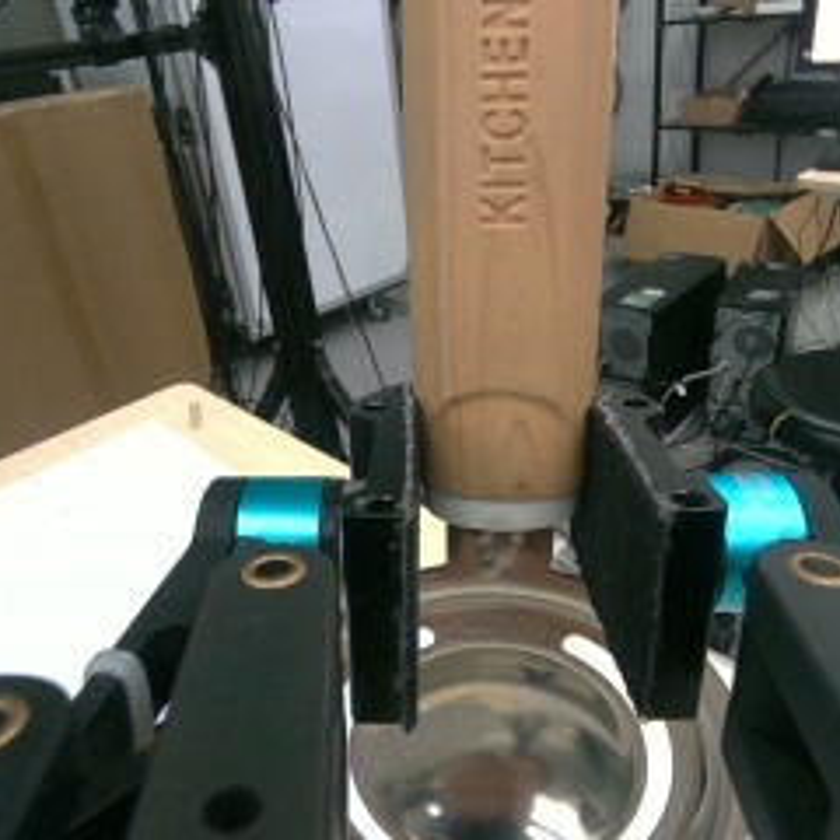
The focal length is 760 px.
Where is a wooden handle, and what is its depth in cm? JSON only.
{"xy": [509, 61], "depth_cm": 8.7}
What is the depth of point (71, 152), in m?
1.974
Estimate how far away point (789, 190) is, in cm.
273.4
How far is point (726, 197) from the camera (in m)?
2.768
